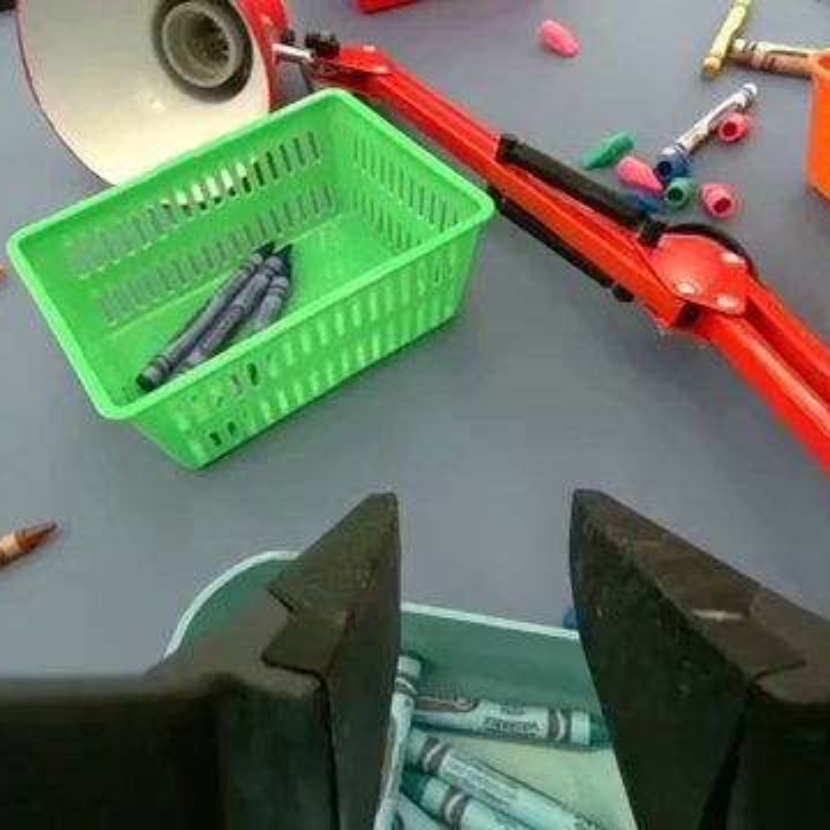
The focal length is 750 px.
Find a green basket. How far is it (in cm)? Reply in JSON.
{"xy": [314, 180], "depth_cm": 33.8}
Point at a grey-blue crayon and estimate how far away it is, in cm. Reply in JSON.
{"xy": [176, 349], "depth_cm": 30.4}
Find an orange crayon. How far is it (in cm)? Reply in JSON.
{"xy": [12, 545], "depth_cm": 25.9}
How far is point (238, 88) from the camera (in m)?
0.391
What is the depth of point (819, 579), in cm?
23.5
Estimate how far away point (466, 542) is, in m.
0.253
